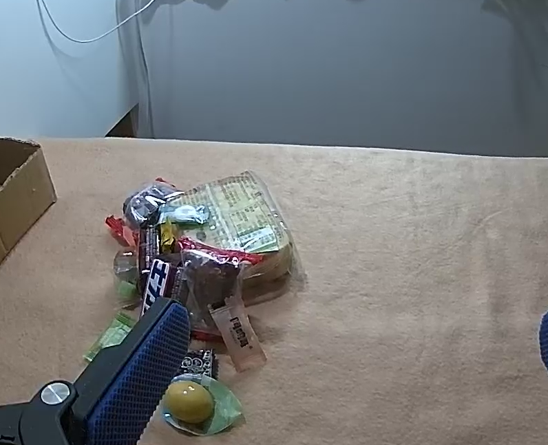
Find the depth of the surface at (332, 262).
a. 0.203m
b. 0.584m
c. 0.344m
c.
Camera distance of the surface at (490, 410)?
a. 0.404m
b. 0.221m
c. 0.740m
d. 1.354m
b.
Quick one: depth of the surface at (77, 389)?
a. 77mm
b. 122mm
a.
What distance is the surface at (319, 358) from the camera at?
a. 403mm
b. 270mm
b.
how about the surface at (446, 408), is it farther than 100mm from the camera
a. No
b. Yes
b.
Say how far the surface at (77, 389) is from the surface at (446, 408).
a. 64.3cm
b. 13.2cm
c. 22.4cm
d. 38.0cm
c.
